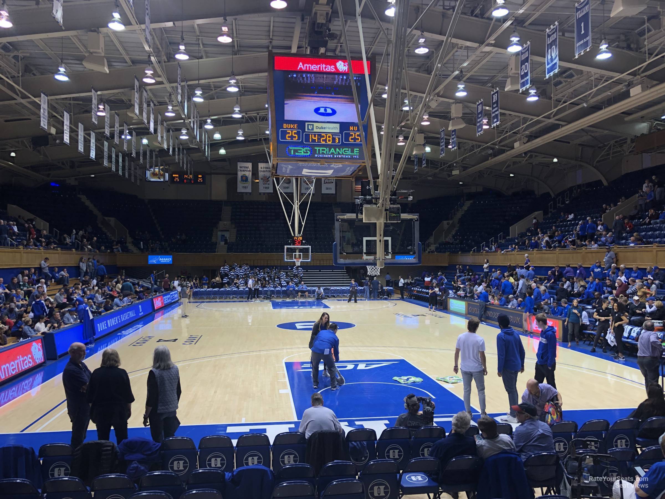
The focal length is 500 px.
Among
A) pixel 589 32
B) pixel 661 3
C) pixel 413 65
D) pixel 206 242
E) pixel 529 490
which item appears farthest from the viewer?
pixel 206 242

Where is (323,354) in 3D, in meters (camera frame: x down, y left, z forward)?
(2.05, 0.18, 9.62)

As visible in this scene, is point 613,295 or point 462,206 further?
point 462,206

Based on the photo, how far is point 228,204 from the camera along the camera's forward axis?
4347cm

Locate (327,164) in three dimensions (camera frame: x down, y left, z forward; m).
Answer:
(-2.11, 0.13, 12.31)

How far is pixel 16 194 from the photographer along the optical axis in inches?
1230

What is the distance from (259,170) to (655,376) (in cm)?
2669

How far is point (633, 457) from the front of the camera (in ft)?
16.3

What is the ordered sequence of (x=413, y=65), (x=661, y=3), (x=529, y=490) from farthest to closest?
(x=413, y=65), (x=661, y=3), (x=529, y=490)

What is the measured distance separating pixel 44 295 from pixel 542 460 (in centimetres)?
1683

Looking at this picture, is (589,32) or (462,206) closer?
(589,32)

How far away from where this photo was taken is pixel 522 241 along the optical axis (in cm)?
3080

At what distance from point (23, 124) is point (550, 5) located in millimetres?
22692

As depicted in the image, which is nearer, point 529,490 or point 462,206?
point 529,490

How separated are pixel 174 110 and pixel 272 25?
919cm

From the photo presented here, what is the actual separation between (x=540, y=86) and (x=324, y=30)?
1205cm

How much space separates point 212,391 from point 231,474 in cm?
552

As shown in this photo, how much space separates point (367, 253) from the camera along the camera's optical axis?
13.5 meters

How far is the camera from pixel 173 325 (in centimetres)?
1998

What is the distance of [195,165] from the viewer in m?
41.8

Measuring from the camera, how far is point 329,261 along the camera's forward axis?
40.0 m

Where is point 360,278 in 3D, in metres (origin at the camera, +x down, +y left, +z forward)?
(2.29, -2.16, 38.84)

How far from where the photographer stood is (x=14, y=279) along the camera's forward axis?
18547mm
